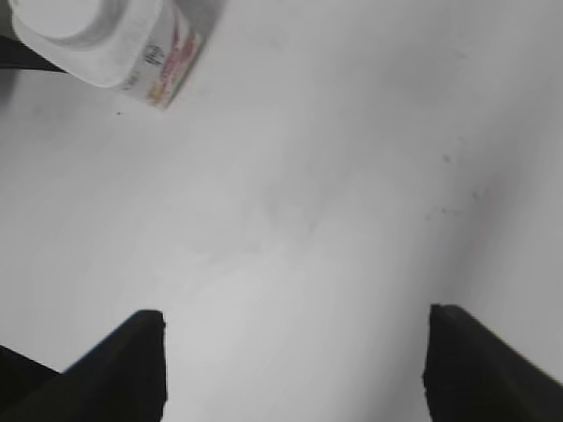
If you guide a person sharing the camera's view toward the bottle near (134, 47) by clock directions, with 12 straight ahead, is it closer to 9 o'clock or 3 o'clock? 9 o'clock
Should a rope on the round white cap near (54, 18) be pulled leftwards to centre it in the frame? no
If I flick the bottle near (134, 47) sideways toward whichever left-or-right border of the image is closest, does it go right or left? left
